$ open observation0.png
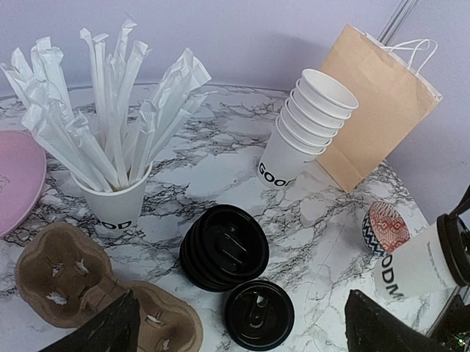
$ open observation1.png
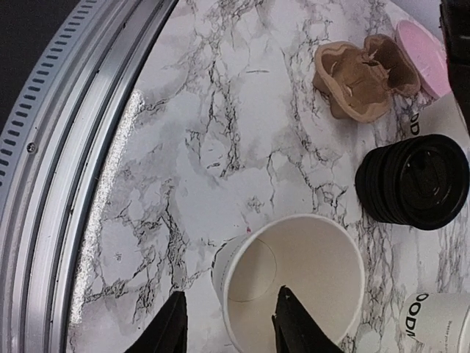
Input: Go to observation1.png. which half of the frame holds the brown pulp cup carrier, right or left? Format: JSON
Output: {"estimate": "right"}
